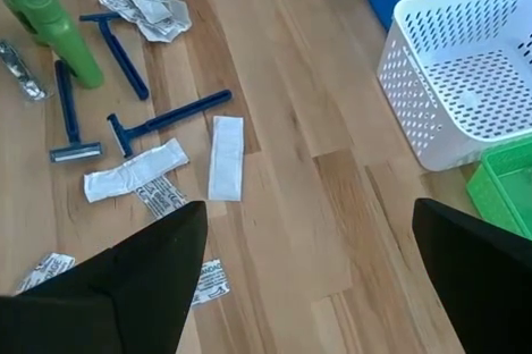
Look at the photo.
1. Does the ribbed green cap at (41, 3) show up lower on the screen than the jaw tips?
No.
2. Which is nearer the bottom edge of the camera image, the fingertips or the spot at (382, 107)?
The fingertips.
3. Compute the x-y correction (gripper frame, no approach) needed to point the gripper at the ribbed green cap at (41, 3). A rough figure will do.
Left by 19 centimeters; up by 6 centimeters.
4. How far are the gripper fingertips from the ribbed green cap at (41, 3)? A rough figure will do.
29 centimeters.
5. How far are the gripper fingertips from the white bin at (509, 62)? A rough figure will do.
40 centimeters.
